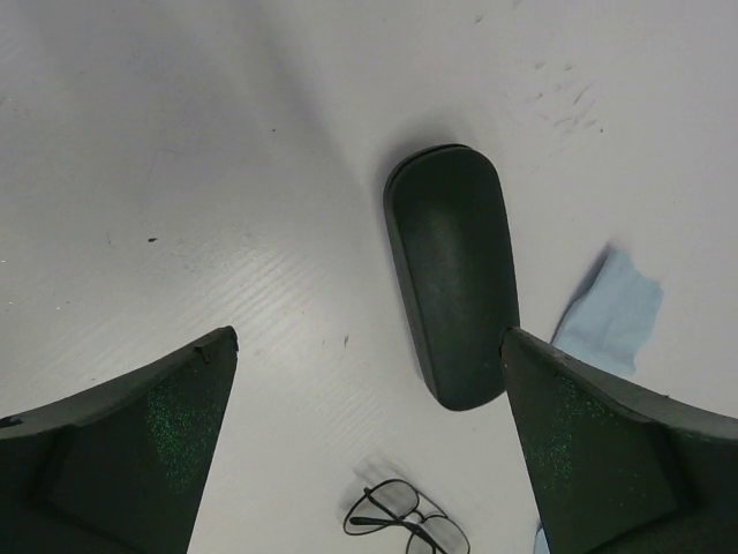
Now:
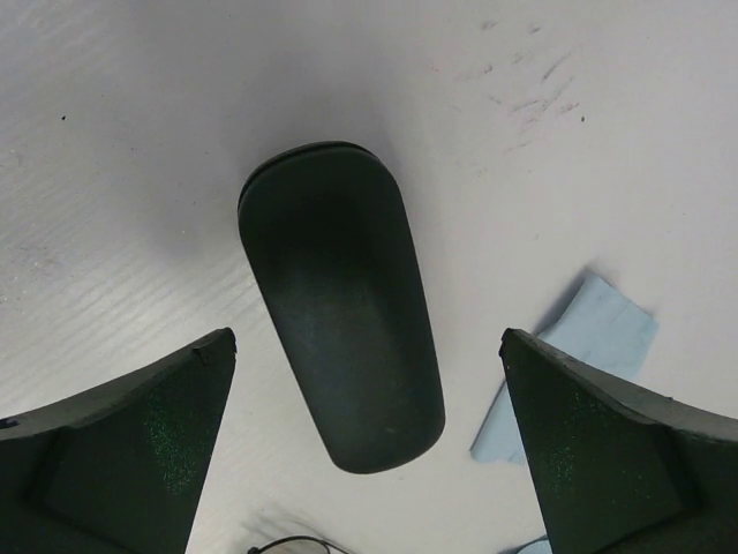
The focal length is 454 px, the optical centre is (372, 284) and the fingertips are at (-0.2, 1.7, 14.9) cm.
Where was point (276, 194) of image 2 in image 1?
[418, 180]
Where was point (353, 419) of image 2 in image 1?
[460, 356]
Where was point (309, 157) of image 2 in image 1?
[441, 153]
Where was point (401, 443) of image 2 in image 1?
[493, 378]
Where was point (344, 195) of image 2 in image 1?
[465, 180]
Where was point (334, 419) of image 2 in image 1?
[445, 356]
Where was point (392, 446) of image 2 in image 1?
[487, 380]
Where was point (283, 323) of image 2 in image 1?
[418, 277]
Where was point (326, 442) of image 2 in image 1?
[433, 383]
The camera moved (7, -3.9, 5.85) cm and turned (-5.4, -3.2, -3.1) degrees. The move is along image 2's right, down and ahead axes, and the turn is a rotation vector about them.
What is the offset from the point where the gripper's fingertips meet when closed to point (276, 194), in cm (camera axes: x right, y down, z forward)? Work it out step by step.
In image 1: (418, 180)
Lens distortion: small
With the camera's turn undone = (418, 180) rotated by (5.4, 3.2, 3.1) degrees = (452, 136)
Disparity in x = 452 - 276 = 176 px
Pixels from centre = 452 - 372 = 80 px
Depth = (focal length * move right - pixels from centre * move ahead) / disparity = (454 * 7 - 80 * 5.85) / 176 = (3178 - 468) / 176 = 2710 / 176 = 15.4 cm
Right of the camera = (x - centre x) * depth / focal length = (276 - 372) * 15.4 / 454 = -3.3 cm
Down from the camera = (y - centre y) * depth / focal length = (194 - 284) * 15.4 / 454 = -3.1 cm
Offset = (right, down, depth) - fingertips = (-3.3, -3.1, 15.4) - (-0.2, 1.7, 14.9) = (-3.1, -4.8, 0.5) cm
Is that point where the fingertips would close? no
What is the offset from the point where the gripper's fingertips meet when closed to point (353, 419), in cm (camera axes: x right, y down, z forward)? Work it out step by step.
In image 1: (460, 356)
Lens distortion: small
With the camera's turn undone = (460, 356) rotated by (5.4, 3.2, 3.1) degrees = (483, 319)
Disparity in x = 483 - 353 = 130 px
Pixels from centre = 483 - 372 = 111 px
Depth = (focal length * move right - pixels from centre * move ahead) / disparity = (454 * 7 - 111 * 5.85) / 130 = (3178 - 649.35) / 130 = 2528.65 / 130 = 19.5 cm
Right of the camera = (x - centre x) * depth / focal length = (353 - 372) * 19.5 / 454 = -0.8 cm
Down from the camera = (y - centre y) * depth / focal length = (419 - 284) * 19.5 / 454 = 5.8 cm
Offset = (right, down, depth) - fingertips = (-0.8, 5.8, 19.5) - (-0.2, 1.7, 14.9) = (-0.6, 4.1, 4.6) cm
Is that point where the fingertips would close? no
